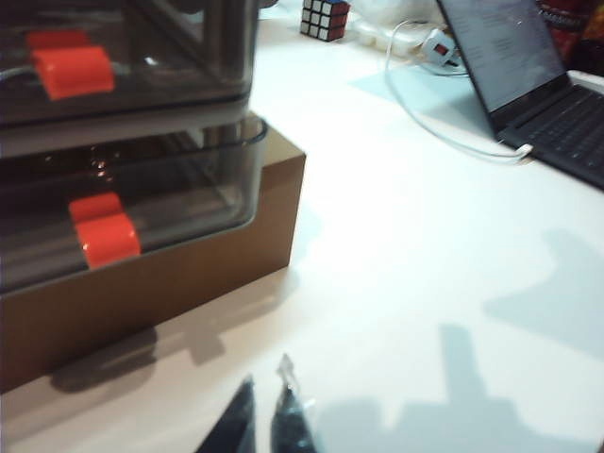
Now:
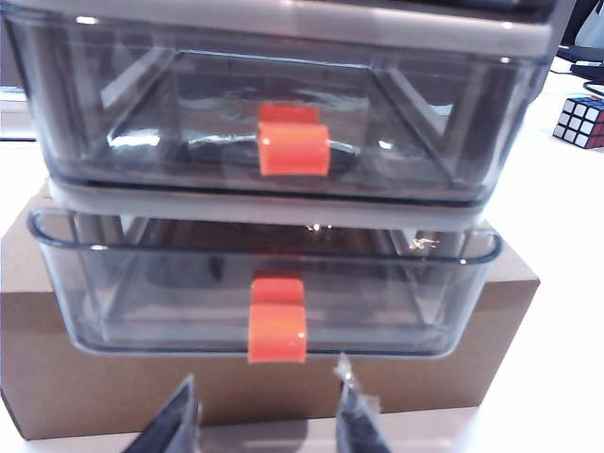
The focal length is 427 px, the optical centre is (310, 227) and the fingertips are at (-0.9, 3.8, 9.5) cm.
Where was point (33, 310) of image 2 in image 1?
out of view
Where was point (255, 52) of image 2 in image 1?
out of view
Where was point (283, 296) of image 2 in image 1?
[102, 209]
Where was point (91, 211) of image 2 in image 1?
out of view
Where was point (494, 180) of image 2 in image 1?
[250, 77]
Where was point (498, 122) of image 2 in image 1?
[242, 24]
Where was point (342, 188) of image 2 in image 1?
[125, 103]
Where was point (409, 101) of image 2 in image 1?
[162, 13]
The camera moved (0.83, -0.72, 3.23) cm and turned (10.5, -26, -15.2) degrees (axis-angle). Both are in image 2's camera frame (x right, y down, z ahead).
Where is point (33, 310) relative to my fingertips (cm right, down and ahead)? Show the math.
Match in image 1: out of view, so can't triangulate
Estimated depth ≈ 16.4 cm
Right of the camera = (x − centre x) × depth ÷ focal length = (33 − 310) × 16.4 ÷ 427 = -10.6 cm
Down from the camera = (y − centre y) × depth ÷ focal length = (310 − 227) × 16.4 ÷ 427 = 3.2 cm
Offset = (right, down, depth) − fingertips = (-10.6, 3.2, 16.4) − (-0.9, 3.8, 9.5) = (-9.7, -0.6, 6.9) cm
Between the fingers? no
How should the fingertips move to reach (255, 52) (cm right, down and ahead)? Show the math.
Match in image 1: out of view, so can't triangulate
Estimated depth ≈ 9.7 cm
Right of the camera = (x − centre x) × depth ÷ focal length = (255 − 310) × 9.7 ÷ 427 = -1.2 cm
Down from the camera = (y − centre y) × depth ÷ focal length = (52 − 227) × 9.7 ÷ 427 = -4.0 cm
Offset = (right, down, depth) − fingertips = (-1.2, -4.0, 9.7) − (-0.9, 3.8, 9.5) = (-0.3, -7.8, 0.2) cm
Between the fingers? no
